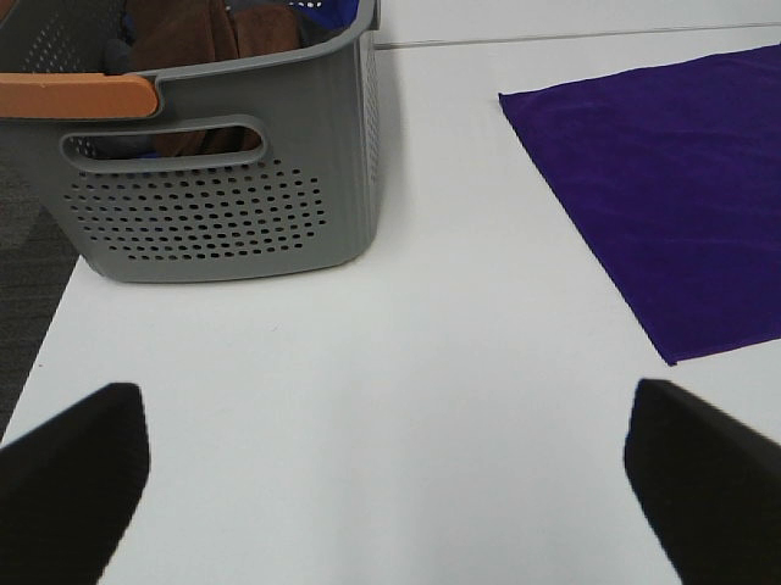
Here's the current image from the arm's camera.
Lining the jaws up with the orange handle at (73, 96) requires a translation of 159 millimetres to the left and 43 millimetres up.
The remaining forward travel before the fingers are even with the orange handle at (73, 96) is 225 millimetres.
